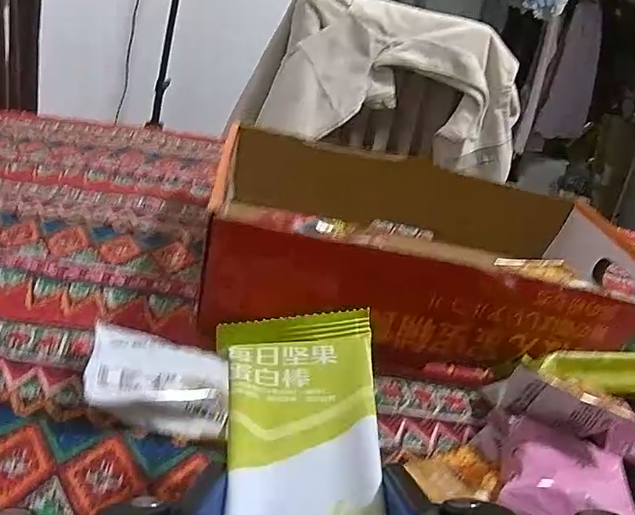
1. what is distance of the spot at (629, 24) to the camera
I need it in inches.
132.7 inches, roughly.
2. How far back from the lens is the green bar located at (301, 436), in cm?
About 13.2 centimeters.
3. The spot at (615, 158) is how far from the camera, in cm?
I'd estimate 378.3 centimeters.
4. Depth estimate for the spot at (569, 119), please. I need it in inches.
Somewhere near 133.8 inches.
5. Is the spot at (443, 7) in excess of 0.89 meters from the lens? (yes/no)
Yes.
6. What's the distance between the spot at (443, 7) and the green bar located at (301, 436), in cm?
Just about 217.9 centimeters.
